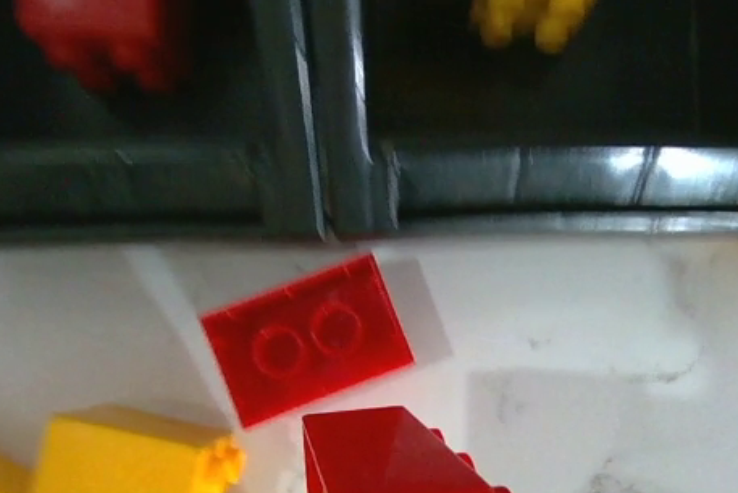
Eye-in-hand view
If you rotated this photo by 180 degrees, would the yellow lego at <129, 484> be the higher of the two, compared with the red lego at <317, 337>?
yes
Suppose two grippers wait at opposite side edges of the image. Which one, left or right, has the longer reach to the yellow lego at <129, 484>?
right
